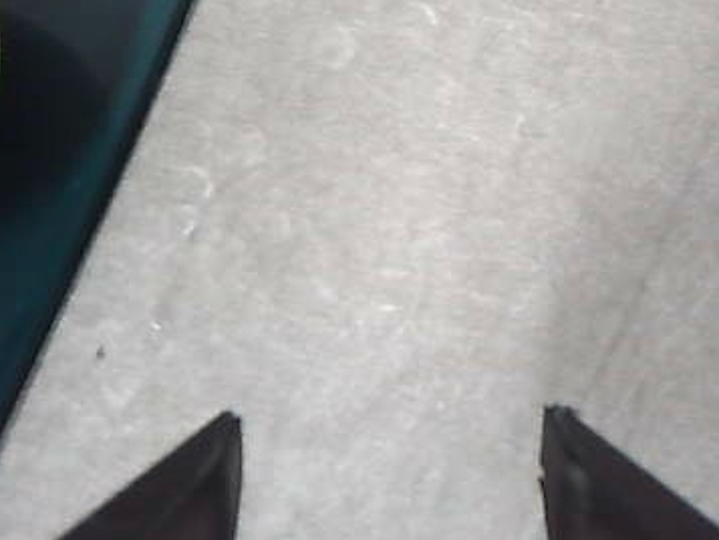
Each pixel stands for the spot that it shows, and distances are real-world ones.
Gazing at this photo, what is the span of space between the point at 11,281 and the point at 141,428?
58 mm

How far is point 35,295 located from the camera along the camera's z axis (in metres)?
0.266

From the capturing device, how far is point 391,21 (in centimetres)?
28.6

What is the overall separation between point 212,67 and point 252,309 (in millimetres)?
80

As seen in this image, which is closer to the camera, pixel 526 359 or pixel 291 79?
pixel 526 359

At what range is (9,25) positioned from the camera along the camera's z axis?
29.3 cm

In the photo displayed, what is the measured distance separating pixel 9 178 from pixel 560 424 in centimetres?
21.2

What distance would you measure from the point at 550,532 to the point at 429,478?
0.136m

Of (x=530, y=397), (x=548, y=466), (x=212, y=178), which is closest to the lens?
(x=548, y=466)

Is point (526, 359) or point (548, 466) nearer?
point (548, 466)

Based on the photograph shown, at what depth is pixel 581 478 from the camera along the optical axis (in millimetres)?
104

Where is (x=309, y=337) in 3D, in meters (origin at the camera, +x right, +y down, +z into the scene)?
(-0.014, 0.019, 0.264)

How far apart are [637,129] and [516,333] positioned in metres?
0.073

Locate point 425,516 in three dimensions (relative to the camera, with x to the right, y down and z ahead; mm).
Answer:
(18, 66, 250)

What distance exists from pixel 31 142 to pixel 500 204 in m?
0.144

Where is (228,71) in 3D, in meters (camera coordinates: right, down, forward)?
(-0.041, -0.063, 0.286)

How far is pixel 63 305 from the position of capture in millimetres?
272

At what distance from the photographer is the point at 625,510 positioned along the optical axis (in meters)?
0.095

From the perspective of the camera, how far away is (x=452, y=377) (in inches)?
10.16

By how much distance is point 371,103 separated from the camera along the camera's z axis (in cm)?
28.0

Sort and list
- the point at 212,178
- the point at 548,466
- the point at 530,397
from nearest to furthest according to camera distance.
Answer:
the point at 548,466, the point at 530,397, the point at 212,178

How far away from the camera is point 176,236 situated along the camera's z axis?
275 mm

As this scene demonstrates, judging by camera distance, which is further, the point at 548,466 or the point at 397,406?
the point at 397,406
